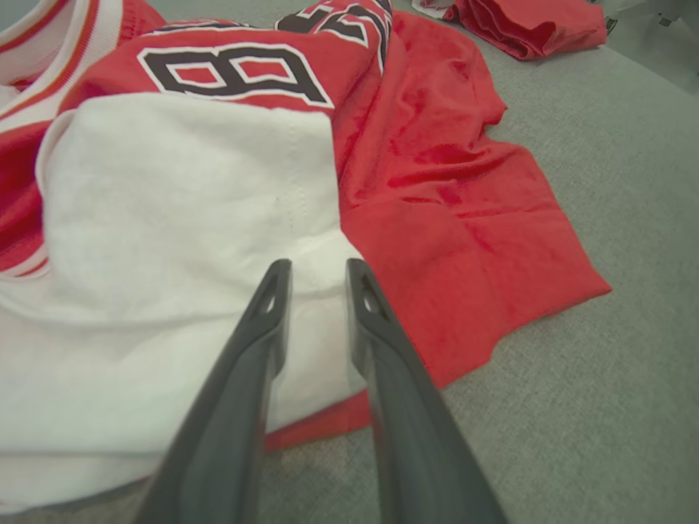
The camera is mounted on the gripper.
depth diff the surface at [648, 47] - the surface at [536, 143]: 1114 mm.
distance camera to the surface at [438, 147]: 170 mm.
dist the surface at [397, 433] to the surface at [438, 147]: 139 mm.
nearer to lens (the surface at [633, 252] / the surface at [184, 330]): The surface at [184, 330].
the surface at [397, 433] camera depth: 63 mm.
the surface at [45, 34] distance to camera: 125 mm.
